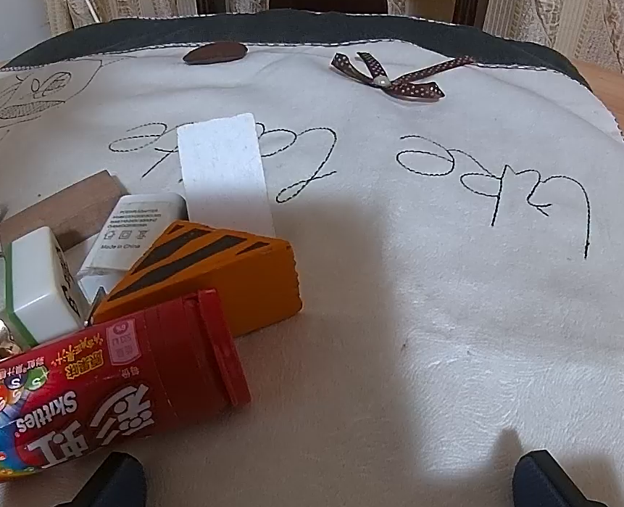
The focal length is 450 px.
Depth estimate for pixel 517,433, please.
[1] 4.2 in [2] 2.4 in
1
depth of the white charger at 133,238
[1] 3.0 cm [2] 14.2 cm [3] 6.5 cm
2
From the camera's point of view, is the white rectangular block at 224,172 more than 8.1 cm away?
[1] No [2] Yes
2
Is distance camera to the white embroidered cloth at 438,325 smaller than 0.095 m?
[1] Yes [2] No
2
